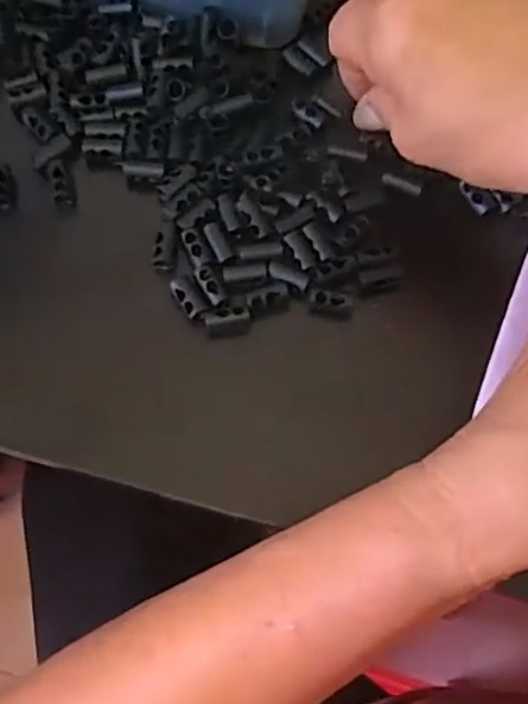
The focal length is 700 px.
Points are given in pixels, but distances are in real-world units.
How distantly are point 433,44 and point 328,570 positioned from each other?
17.1 cm

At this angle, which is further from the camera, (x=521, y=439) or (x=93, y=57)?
(x=93, y=57)

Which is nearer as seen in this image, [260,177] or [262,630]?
[262,630]

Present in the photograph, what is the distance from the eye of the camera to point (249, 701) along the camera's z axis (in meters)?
0.218

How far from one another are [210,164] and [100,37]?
0.080 meters

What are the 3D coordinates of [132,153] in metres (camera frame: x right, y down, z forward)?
(-0.058, -0.087, 0.309)

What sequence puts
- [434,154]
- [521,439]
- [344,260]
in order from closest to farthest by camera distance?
[521,439], [434,154], [344,260]

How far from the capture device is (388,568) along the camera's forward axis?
0.206 m

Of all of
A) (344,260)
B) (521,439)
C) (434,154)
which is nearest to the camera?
(521,439)

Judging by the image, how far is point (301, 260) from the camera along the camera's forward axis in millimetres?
292

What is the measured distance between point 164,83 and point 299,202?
0.080m

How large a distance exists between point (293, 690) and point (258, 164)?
202 millimetres

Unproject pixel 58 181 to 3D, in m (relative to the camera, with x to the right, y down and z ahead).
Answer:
(-0.089, -0.074, 0.303)

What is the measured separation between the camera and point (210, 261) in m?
0.292

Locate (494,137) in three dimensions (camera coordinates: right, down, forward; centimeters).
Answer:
(7.7, -7.2, 23.7)

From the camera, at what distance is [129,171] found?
0.997ft

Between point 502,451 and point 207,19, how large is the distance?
0.228 m

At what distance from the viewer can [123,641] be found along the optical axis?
233 mm

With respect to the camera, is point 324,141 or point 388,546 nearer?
point 388,546

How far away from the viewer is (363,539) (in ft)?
0.695

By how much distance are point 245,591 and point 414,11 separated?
0.640ft

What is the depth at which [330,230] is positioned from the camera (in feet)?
0.975

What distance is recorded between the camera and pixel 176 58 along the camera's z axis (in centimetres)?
31.4
